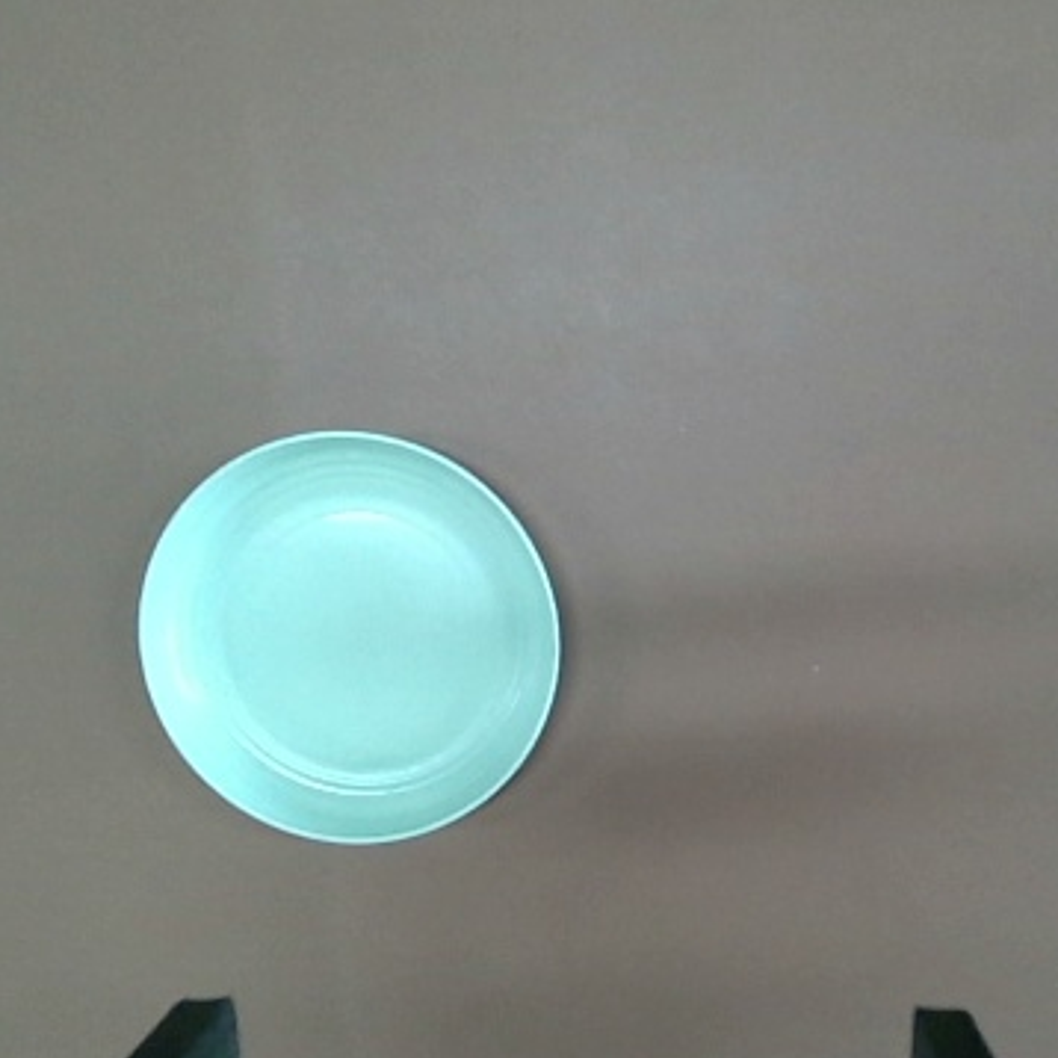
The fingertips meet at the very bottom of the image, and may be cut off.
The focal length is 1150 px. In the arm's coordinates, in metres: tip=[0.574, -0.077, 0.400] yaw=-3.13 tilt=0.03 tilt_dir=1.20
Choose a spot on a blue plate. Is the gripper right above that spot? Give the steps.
Blue plate: pixel (347, 601)
Spot straight below the gripper: (640, 617)
Error right in the picture ≈ -0.143 m
Error up in the picture ≈ 0.010 m
Picture right, in the arm's axes = (cos(yaw), sin(yaw)) = (cos(-3.13), sin(-3.13)) = (-1.000, -0.012)
Picture up, in the arm's axes = (-sin(yaw), cos(yaw)) = (0.012, -1.000)
Move = error right × picture right + error up × picture up = -0.143 × (-1.000, -0.012) + 0.010 × (0.012, -1.000) = (0.143, -0.008) m
New position = tip + move = (0.574, -0.077) + (0.143, -0.008) = (0.717, -0.085) m
Distance to move = √(0.143² + (-0.008)²) = 0.143 m
Lined up (within 0.02 m)? 0.143 ≥ 0.02, so no
